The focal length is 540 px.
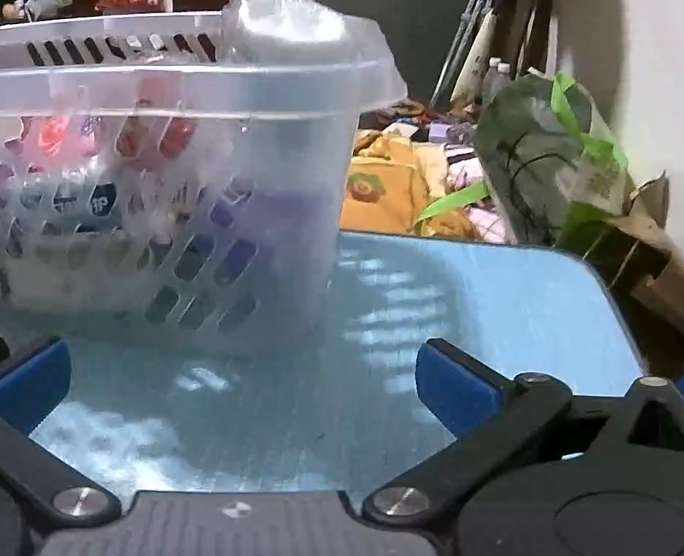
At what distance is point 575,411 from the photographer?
0.086 m

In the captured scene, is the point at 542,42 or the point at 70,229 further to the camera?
the point at 542,42

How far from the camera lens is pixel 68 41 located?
1.014ft

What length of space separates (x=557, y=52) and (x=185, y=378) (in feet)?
4.550

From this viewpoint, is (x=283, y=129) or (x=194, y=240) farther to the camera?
(x=194, y=240)

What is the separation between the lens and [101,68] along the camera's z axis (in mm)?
152

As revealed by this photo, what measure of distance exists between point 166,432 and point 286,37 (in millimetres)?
150

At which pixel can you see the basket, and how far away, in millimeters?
(77, 90), 152 millimeters

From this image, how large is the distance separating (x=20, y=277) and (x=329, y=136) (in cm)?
15.6

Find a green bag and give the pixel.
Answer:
[543, 156]

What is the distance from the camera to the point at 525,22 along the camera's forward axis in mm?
1351

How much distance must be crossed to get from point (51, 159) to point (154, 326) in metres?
0.087

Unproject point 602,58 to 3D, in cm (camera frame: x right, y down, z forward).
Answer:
(59.0, -44.9, 102.6)

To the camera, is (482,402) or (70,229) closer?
(482,402)

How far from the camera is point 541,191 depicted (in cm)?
91.1

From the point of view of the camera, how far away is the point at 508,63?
4.725ft

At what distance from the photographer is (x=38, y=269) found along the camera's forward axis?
0.216 m

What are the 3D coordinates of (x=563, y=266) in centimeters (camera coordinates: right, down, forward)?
(13.8, -0.4, 32.0)

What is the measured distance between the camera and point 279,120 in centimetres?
17.3
